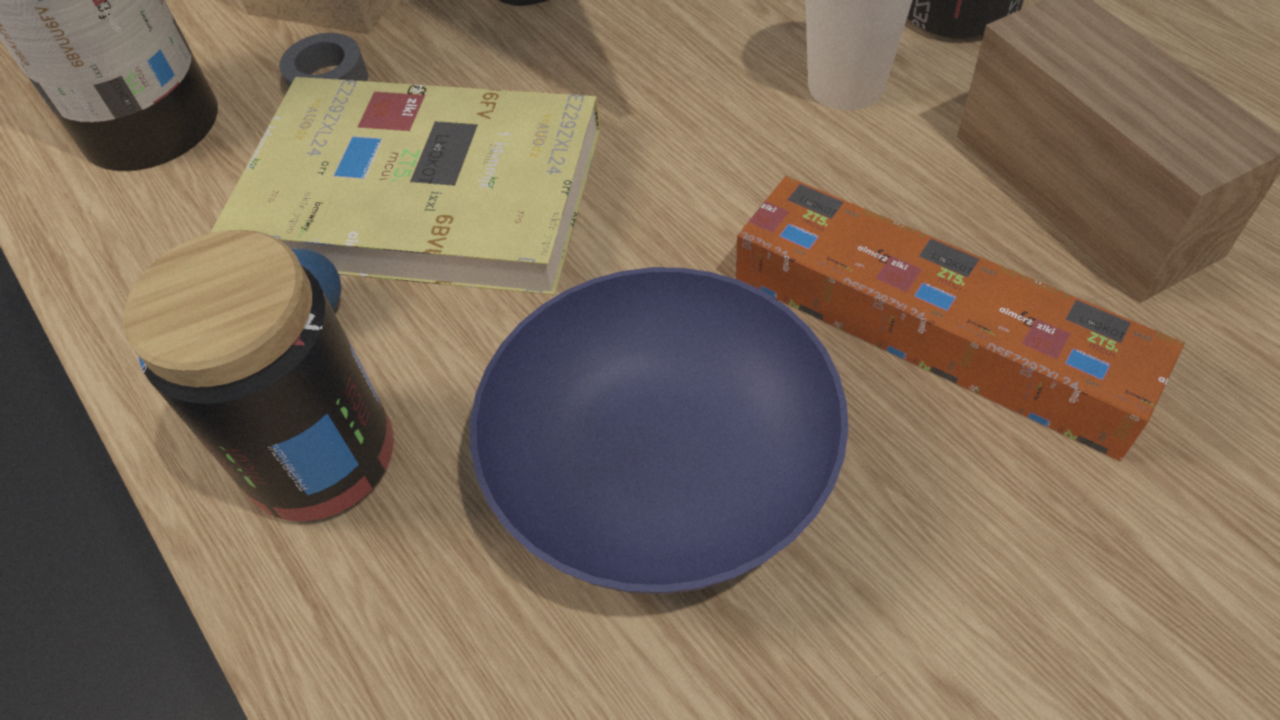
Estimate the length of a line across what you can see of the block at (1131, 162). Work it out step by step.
Actual size ≈ 15.9 cm
Opposite edges: (979, 53), (1237, 238)
Size in pixels = √((1237 - 979)² + (238 - 53)²) = 317 px
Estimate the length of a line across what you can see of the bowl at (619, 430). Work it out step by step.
Actual size ≈ 16.5 cm
Opposite edges: (470, 430), (848, 430)
Size in pixels = 848 - 470 = 378 px
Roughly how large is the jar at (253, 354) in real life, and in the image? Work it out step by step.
Actual size ≈ 13.7 cm
Opposite edges: (166, 252), (370, 490)
Size in pixels = √((370 - 166)² + (490 - 252)²) = 313 px
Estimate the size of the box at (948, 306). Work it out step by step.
Actual size ≈ 20.4 cm
Opposite edges: (753, 215), (1156, 403)
Size in pixels = √((1156 - 753)² + (403 - 215)²) = 445 px
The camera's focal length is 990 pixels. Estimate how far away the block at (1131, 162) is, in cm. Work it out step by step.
Distance from the camera = focal length · actual size / size in pixels = 990 · 15.9 / 317 = 49.7 cm
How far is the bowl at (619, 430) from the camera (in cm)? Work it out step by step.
Distance from the camera = focal length · actual size / size in pixels = 990 · 16.5 / 378 = 43.2 cm
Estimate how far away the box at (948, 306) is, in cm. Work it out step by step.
Distance from the camera = focal length · actual size / size in pixels = 990 · 20.4 / 445 = 45.4 cm
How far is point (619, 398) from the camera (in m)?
0.485
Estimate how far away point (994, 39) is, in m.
0.514
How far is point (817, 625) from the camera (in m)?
0.418
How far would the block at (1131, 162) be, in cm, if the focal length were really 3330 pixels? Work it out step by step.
Distance from the camera = focal length · actual size / size in pixels = 3330 · 15.9 / 317 = 167.0 cm
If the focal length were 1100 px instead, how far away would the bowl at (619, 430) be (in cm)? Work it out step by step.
Distance from the camera = focal length · actual size / size in pixels = 1100 · 16.5 / 378 = 48.0 cm
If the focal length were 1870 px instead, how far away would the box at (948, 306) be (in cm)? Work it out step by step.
Distance from the camera = focal length · actual size / size in pixels = 1870 · 20.4 / 445 = 85.7 cm
